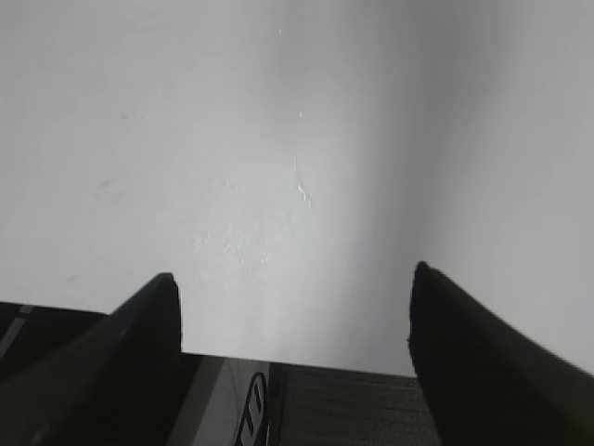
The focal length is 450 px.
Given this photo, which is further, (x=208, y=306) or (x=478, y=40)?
(x=208, y=306)

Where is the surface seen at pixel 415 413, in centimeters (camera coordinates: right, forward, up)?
(25.9, 102.1, -46.2)

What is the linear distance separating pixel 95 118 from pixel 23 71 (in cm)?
4.9

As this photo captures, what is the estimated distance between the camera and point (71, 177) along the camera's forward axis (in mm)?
292

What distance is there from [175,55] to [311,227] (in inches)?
5.22

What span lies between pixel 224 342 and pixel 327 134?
0.529 feet

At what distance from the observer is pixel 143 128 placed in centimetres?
28.2

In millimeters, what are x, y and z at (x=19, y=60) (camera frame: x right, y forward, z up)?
(-167, 274, 87)

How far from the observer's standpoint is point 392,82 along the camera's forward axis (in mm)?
269

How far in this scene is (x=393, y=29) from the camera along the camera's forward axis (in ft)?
0.856

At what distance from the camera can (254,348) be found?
320 mm

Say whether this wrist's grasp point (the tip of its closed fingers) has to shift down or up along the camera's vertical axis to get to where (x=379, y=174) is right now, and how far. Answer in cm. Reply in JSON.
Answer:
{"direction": "up", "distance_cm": 4.5}

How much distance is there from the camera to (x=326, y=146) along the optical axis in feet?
0.920

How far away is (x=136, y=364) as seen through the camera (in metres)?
0.091

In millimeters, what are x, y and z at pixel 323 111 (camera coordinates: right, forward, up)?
(15, 275, 57)

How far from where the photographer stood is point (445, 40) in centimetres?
26.2

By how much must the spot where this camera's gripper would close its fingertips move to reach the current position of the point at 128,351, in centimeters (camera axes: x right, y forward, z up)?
(-3.1, -3.5, -0.2)

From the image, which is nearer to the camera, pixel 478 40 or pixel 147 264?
pixel 478 40

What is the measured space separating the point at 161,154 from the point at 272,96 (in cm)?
7.9

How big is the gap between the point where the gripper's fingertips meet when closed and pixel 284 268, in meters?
0.183

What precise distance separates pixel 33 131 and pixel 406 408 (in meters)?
0.974

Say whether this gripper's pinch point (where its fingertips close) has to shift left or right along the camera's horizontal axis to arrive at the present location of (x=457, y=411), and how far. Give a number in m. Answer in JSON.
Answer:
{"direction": "right", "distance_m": 0.034}

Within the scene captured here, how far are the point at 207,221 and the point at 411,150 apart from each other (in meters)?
0.137

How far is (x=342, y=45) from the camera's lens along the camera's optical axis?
0.264 metres
